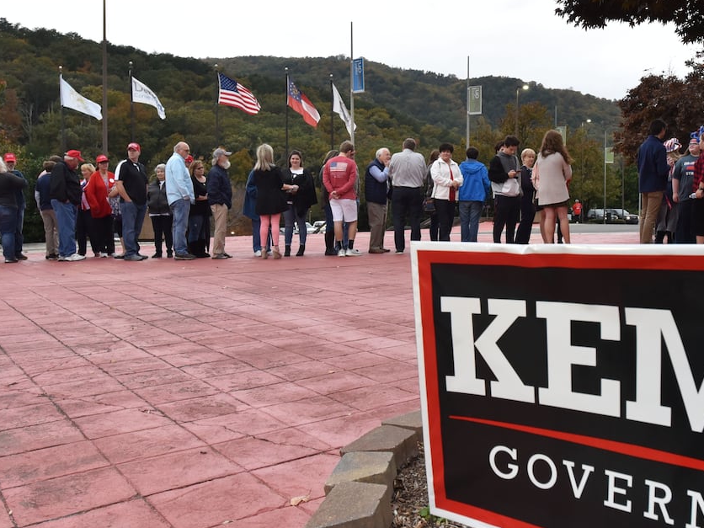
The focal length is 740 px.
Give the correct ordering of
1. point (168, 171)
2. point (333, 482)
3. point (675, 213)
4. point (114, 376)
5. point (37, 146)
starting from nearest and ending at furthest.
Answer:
point (333, 482)
point (114, 376)
point (675, 213)
point (168, 171)
point (37, 146)

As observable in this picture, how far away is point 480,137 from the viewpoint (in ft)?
183

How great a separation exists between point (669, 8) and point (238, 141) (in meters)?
63.2

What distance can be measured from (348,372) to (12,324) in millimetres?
3766

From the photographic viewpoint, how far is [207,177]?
13203 millimetres

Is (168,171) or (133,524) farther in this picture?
(168,171)

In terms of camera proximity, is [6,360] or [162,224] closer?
[6,360]

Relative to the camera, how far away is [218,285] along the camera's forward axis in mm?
9460

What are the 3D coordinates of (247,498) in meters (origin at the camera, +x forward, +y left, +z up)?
(3.02, 0.40, -0.93)

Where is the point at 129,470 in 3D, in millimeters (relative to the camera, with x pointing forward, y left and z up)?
(3378, 949, -893)

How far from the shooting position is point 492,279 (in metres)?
1.87

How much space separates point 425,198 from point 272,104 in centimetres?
5801

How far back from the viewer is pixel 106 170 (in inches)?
572

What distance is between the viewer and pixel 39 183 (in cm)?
1364

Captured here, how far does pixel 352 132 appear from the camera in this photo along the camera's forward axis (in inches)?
948

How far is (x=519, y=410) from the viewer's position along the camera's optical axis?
1828mm

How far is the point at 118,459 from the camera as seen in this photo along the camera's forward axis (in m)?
3.52

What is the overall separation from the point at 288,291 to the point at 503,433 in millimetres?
6953

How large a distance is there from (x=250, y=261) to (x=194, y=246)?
1.60 metres

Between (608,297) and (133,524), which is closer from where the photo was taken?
(608,297)

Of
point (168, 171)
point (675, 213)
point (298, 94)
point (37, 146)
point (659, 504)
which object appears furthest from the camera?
point (37, 146)

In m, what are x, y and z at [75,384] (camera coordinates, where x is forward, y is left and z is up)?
(4.86, 1.69, -0.74)

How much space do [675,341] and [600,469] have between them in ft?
1.26
